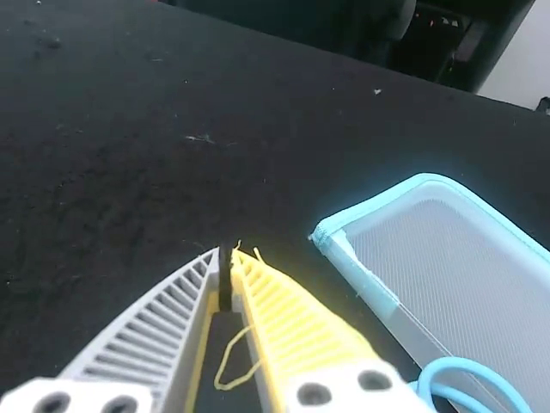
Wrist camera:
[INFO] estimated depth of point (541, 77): 161.8 cm
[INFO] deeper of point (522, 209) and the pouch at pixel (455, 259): Point (522, 209)
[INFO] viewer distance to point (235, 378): 19.6 cm
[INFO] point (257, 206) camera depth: 27.3 cm
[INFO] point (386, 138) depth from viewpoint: 34.4 cm
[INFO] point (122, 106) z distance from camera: 32.8 cm
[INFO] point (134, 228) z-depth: 24.8 cm
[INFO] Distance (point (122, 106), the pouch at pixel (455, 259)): 28.1 cm
